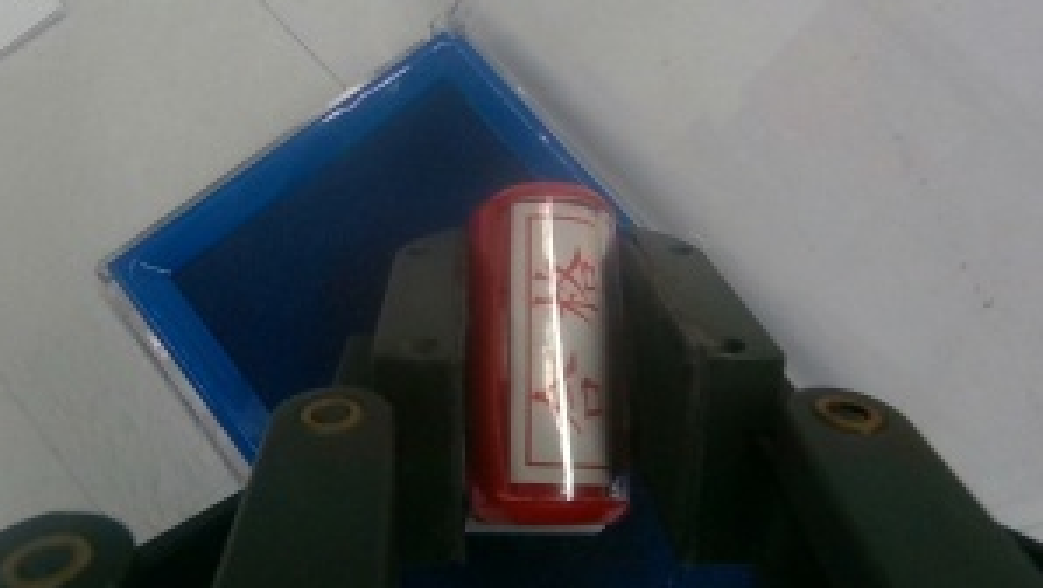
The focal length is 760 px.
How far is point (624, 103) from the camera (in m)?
0.173
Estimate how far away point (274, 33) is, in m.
0.174
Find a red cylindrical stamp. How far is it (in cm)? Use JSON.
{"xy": [544, 400], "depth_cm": 8.5}
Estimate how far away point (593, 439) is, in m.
0.085
